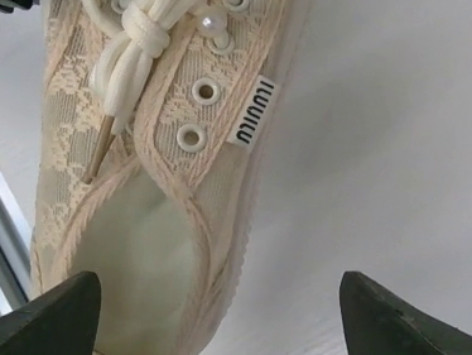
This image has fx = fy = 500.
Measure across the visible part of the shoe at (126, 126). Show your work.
Actual size ≈ 7.5 cm
Edge pixels: (45, 105), (259, 162)
Size in pixels = √((259 - 45)² + (162 - 105)²) = 221 px
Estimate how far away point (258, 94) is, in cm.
15.3
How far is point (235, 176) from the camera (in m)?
0.16
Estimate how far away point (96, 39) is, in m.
0.16
